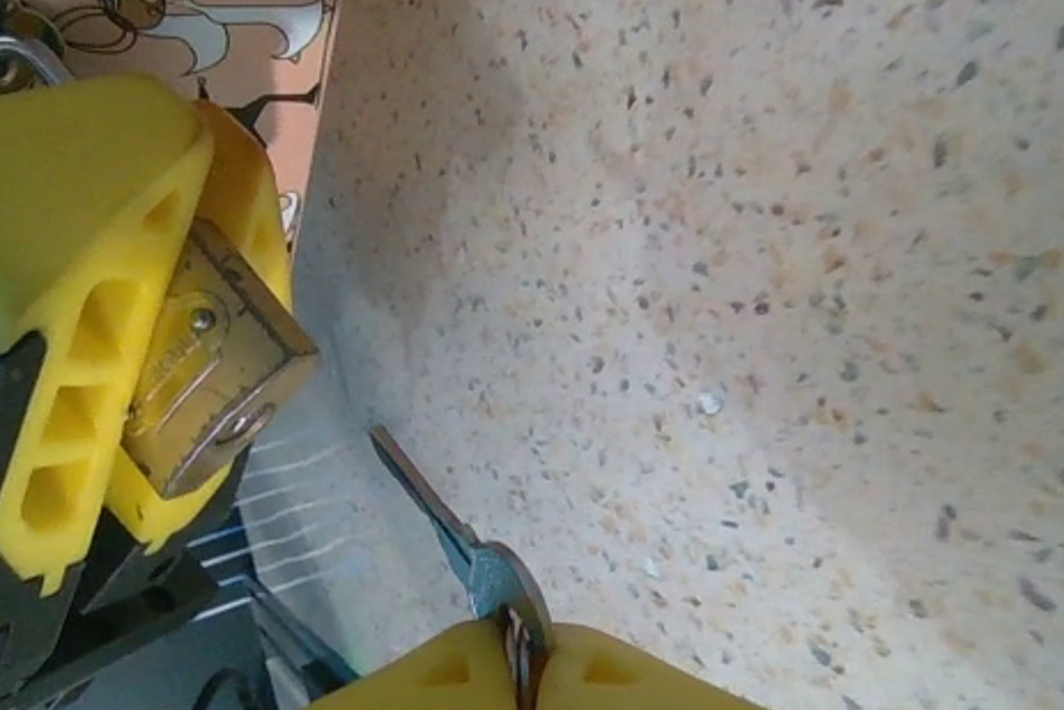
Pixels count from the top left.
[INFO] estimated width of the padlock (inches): 0.7
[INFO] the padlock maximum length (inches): 1.2
